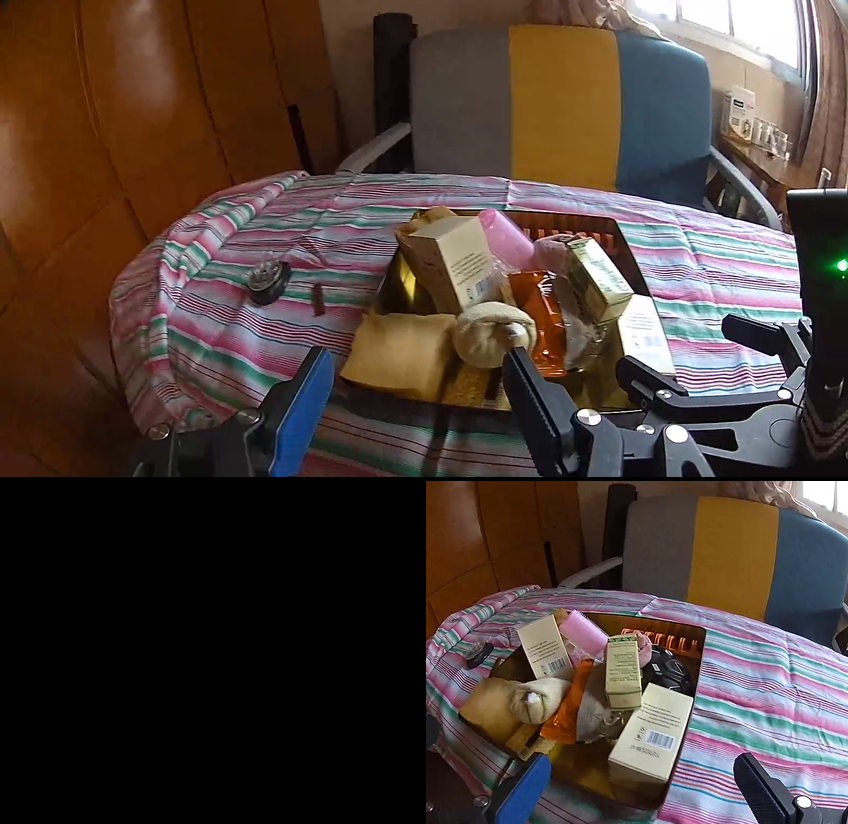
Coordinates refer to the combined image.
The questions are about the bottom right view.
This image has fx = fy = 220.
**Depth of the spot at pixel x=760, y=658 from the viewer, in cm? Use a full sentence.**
The estimated depth of the spot at pixel x=760, y=658 from the camera is 35.2 centimetres.

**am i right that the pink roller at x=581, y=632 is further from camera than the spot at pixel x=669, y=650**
No.

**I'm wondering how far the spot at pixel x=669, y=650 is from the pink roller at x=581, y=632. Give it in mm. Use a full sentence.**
The direct distance between the pink roller at x=581, y=632 and the spot at pixel x=669, y=650 works out to 127 millimetres.

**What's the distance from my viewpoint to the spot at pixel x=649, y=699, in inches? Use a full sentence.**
Looking through the camera, the spot at pixel x=649, y=699 is about 8.2 inches away.

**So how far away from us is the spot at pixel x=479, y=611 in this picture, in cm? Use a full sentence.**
The spot at pixel x=479, y=611 lies at roughly 58.4 centimetres from the camera.

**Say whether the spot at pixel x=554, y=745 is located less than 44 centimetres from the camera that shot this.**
Yes.

